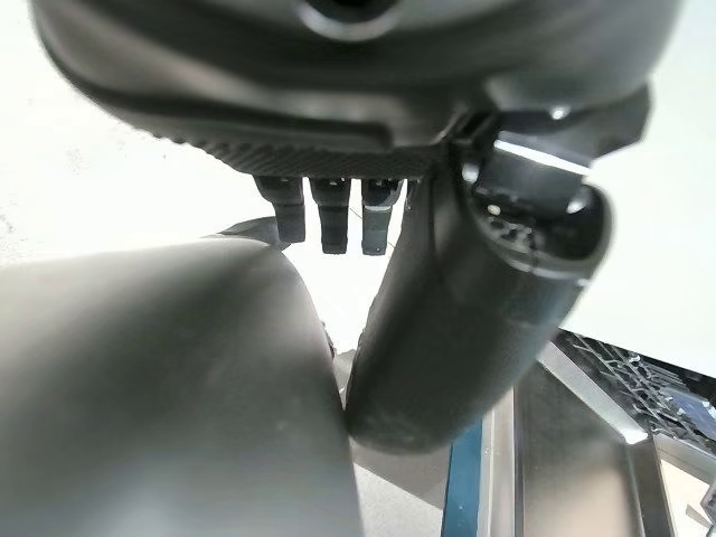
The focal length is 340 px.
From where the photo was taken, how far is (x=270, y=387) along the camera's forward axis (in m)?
0.07

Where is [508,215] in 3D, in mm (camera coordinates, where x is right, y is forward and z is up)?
(21, 55, 11)

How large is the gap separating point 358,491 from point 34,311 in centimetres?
7.3

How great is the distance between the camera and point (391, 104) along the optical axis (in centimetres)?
5.0

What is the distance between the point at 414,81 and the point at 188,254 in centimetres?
6.2

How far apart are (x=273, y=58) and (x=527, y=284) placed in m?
0.05

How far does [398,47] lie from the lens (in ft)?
0.15

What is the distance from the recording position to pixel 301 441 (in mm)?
69

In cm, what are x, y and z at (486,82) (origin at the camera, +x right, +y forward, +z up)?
(1.5, 4.7, 2.8)

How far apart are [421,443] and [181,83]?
77mm

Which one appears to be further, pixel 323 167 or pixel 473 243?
pixel 323 167

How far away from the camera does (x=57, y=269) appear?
0.233 feet

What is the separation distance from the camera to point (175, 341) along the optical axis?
0.06 metres

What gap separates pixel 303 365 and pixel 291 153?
45mm

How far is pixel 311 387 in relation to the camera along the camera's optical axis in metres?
0.08

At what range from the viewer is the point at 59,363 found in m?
0.05

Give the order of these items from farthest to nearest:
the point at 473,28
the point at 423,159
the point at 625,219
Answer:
the point at 625,219, the point at 423,159, the point at 473,28

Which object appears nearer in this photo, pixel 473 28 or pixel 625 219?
pixel 473 28

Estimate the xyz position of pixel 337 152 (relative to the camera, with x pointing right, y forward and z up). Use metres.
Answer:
(-0.007, 0.064, 0.025)

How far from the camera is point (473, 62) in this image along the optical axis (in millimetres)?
45

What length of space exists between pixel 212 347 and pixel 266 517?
0.03 metres

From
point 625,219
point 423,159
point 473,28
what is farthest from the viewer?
point 625,219

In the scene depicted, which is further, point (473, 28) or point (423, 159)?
point (423, 159)
